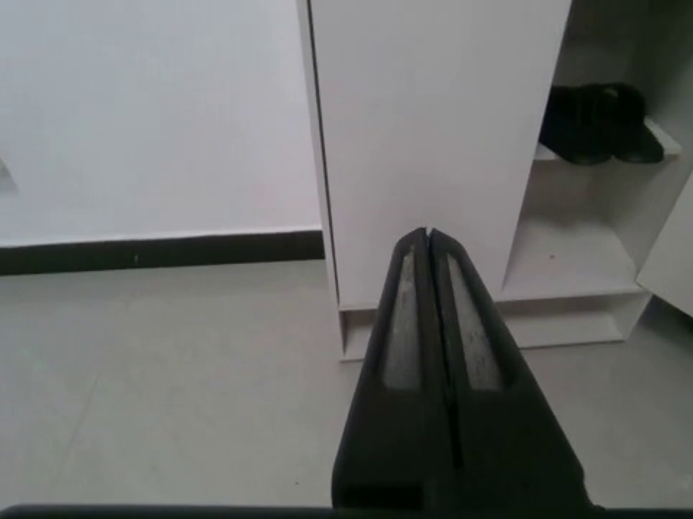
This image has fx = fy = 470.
Give me the range from the camera to the spot at (266, 283).
41.6 inches.
The spot at (231, 368) — depth?
36.0 inches from the camera.
depth from camera for the spot at (289, 191)
I'd estimate 38.8 inches.
What is the depth value of the spot at (270, 365)?
35.9 inches.
What is the depth value of the spot at (650, 95)?
Depth: 29.4 inches.
How far away from the viewer does the spot at (520, 222) sit?
That's 36.0 inches.
Range to the spot at (322, 342)?
The spot at (322, 342) sits about 37.0 inches away.
